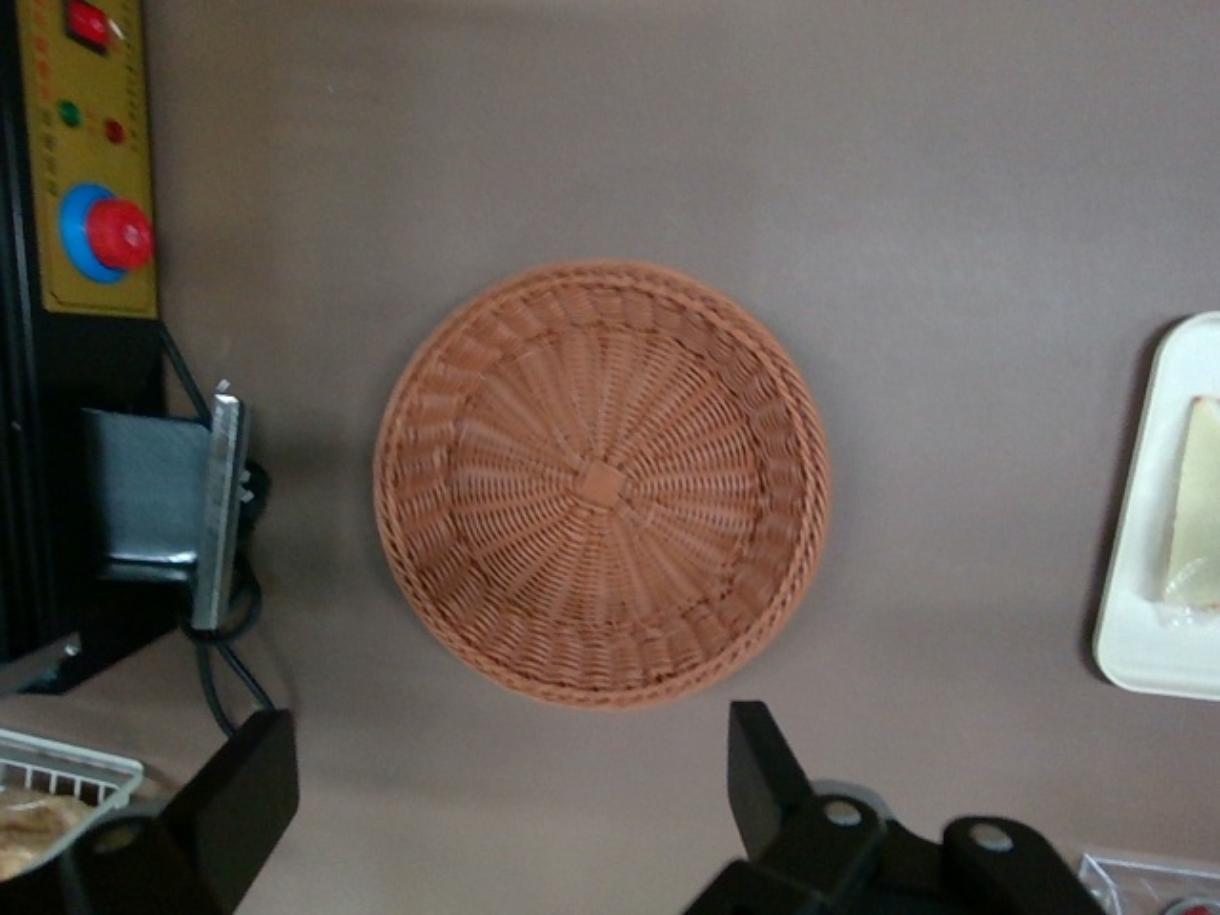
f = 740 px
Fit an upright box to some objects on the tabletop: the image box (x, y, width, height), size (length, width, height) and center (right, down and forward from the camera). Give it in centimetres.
- round brown wicker basket: [374, 261, 455, 448], [28.3, 28.3, 6.0], [-0.6, 2.1, 50.2] cm

